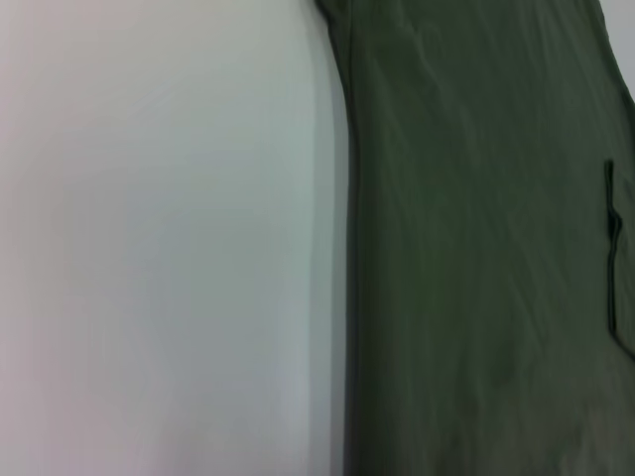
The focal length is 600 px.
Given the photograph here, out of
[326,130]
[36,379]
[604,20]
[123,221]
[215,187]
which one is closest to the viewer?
[36,379]

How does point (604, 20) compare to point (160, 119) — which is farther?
point (604, 20)

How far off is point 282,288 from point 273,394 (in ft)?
0.113

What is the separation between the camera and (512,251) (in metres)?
0.331

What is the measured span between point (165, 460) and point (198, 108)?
10.5 centimetres

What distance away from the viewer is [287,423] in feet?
0.600

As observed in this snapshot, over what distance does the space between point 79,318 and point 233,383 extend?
4.8 cm

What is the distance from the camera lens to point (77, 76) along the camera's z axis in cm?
16.2

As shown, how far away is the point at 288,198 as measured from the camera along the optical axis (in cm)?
21.2

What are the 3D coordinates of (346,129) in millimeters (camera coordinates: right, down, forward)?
(15, -47, 251)

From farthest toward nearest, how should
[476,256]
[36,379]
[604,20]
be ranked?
[604,20] → [476,256] → [36,379]

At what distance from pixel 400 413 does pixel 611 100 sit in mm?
505

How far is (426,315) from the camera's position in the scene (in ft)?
0.812

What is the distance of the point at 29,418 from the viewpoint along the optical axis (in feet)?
0.426

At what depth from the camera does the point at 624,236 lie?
485 mm

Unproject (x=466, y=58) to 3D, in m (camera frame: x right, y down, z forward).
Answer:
(0.091, -0.108, 0.357)

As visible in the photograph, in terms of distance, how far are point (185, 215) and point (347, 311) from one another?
7.3cm

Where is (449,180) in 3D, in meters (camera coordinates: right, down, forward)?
(0.068, -0.030, 0.297)

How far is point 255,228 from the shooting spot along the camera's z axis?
7.71 inches

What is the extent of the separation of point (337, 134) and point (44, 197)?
0.422 feet

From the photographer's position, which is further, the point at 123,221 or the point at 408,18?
the point at 408,18

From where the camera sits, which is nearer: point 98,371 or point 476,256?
point 98,371

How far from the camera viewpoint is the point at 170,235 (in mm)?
170
